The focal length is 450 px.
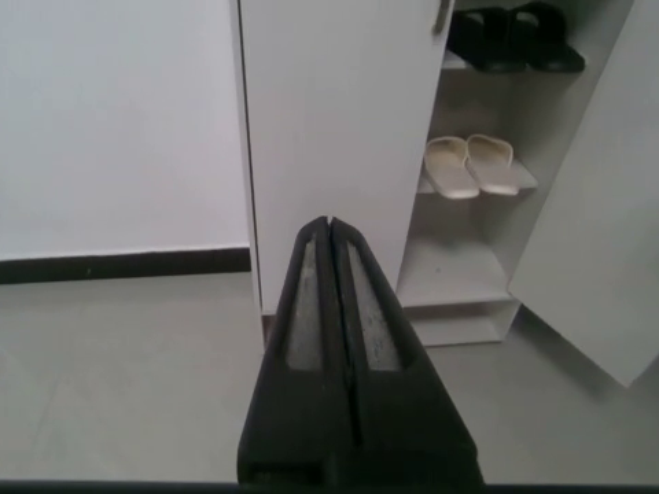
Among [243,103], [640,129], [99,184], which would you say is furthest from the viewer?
[99,184]

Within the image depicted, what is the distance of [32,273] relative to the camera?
1.111 meters

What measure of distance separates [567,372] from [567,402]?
0.083 metres

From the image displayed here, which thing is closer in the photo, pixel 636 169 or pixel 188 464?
pixel 636 169

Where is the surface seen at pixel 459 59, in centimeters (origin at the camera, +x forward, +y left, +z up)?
(72.9, -20.2, 29.5)

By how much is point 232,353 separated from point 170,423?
0.667 feet

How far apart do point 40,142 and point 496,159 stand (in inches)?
37.48

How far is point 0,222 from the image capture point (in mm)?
1020

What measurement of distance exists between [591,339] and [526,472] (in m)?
0.282

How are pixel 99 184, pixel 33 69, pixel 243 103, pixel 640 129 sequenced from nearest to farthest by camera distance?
pixel 243 103 < pixel 640 129 < pixel 33 69 < pixel 99 184

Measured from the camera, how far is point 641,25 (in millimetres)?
655

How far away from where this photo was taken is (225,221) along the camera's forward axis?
1.121 meters

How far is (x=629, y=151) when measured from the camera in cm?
71.9

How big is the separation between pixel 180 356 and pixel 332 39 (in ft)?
2.474

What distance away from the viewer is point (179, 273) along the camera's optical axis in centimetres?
118.2

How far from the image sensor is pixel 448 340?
1087 mm

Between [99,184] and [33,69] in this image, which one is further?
[99,184]

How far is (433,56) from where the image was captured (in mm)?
631

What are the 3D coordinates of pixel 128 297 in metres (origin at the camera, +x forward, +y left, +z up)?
(1.123, 0.521, -0.130)

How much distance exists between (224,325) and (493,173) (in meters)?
0.688

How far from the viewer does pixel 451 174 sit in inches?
35.05

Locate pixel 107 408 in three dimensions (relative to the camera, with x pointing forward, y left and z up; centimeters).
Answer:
(90.2, 46.6, -33.9)

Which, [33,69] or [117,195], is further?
[117,195]
